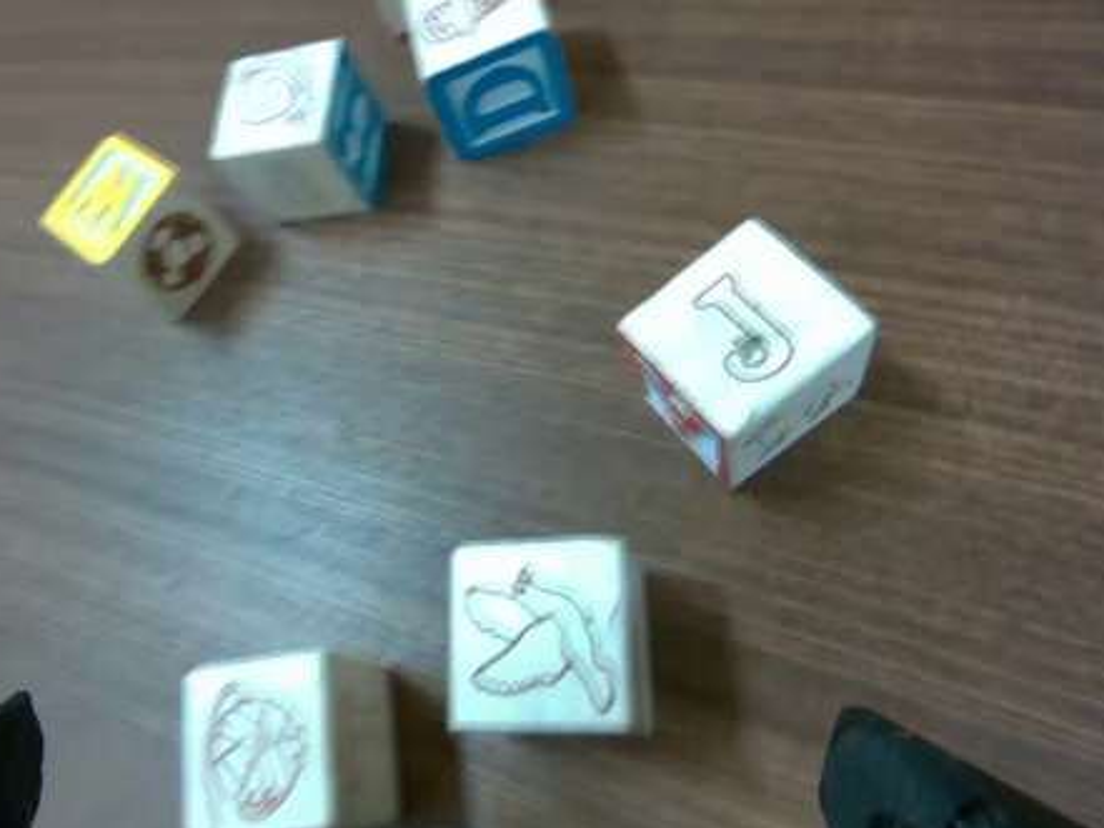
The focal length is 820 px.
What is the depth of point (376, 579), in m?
0.17
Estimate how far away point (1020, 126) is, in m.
0.16
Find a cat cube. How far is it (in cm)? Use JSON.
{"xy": [299, 128], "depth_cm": 18.5}
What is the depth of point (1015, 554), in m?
0.14
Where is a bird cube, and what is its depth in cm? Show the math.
Position in the image: (549, 599)
Opposite edges: (550, 539), (550, 731)
Size in the image = 731 − 539 = 192 px
Physical size ≈ 3.0 cm
Distance = focal length × physical size ÷ size in the image = 820 × 3.0 ÷ 192 = 12.8 cm
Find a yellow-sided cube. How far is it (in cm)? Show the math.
Position in the image: (126, 216)
Opposite edges: (109, 272), (179, 181)
Size in the image = √((179 − 109)² + (272 − 181)²) = 115 px
Physical size ≈ 2.8 cm
Distance = focal length × physical size ÷ size in the image = 820 × 2.8 ÷ 115 = 20.0 cm
